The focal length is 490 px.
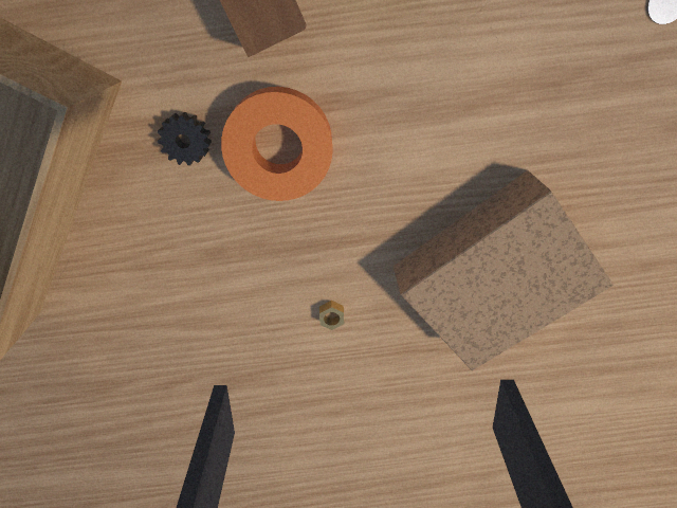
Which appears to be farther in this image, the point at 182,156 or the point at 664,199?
the point at 664,199

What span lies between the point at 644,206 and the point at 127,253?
384mm

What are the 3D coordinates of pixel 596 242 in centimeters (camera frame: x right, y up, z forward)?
(19.6, 0.8, 37.6)

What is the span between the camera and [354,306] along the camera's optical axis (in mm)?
396

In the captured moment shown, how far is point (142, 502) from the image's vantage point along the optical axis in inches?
19.77

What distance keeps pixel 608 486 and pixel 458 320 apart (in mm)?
320

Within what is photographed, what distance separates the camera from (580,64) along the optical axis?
31.3 centimetres

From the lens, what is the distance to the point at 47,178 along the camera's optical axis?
26.1 centimetres

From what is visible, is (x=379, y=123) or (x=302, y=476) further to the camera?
(x=302, y=476)

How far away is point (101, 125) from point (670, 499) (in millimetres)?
649

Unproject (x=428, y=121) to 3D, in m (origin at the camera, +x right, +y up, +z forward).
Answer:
(0.060, 0.088, 0.327)

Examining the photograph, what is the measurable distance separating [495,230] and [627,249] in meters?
0.134

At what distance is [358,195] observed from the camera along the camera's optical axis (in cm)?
35.1

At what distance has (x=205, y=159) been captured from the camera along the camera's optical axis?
33.4 centimetres

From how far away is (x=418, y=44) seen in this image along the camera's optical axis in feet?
0.999

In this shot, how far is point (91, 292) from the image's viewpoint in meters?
0.382

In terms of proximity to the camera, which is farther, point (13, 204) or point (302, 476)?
point (302, 476)
